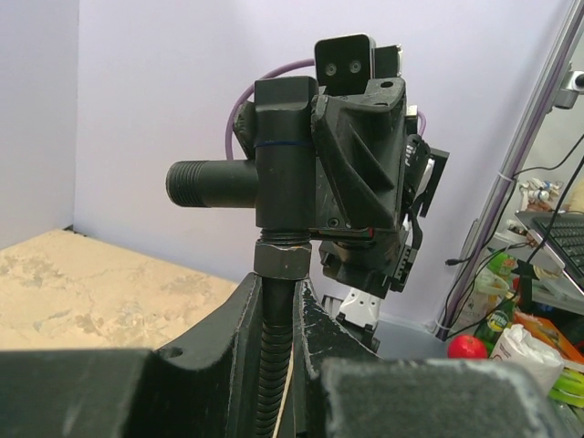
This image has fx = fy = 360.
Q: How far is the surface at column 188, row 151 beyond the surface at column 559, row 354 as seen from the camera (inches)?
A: 7.4 inches.
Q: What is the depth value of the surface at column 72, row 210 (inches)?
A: 38.9 inches.
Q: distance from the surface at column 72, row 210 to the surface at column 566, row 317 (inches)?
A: 66.0 inches.
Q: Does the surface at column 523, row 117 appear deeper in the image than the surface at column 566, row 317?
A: No.
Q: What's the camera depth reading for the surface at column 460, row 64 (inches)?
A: 28.7 inches.
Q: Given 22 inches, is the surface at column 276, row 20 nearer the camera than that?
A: No.
